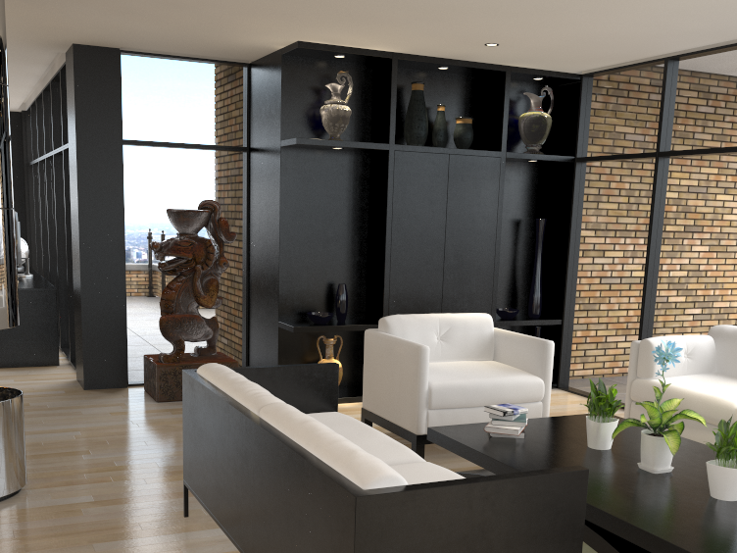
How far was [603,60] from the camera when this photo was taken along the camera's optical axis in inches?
276

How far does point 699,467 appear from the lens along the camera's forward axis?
4.16m

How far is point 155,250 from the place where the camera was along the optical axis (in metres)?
6.88

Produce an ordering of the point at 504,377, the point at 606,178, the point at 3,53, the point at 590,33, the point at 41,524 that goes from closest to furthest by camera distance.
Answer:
the point at 41,524 → the point at 3,53 → the point at 504,377 → the point at 590,33 → the point at 606,178

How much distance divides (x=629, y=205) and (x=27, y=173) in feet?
27.4

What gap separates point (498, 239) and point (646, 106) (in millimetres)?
1536

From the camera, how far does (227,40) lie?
6651 mm

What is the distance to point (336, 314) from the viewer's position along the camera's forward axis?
7.12 m

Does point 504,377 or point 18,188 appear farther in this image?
point 18,188

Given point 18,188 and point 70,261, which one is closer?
point 70,261

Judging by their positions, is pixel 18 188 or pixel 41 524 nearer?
pixel 41 524

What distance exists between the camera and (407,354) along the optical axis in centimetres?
534

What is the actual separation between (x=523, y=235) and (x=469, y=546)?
571cm

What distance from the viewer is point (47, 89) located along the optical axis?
9.57 meters

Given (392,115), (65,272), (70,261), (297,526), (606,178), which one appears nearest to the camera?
(297,526)

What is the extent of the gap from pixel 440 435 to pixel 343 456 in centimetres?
215

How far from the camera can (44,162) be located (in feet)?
34.2

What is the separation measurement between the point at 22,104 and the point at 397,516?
11.0 m

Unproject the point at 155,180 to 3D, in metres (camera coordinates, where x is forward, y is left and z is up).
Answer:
(7.39, 1.79, 0.79)

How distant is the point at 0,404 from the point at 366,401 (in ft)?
7.99

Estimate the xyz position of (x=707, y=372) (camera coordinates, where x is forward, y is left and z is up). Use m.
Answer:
(5.77, -2.26, -0.64)

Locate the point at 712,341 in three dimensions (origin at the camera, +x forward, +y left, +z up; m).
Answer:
(5.81, -2.31, -0.44)

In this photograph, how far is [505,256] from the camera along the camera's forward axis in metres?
7.92
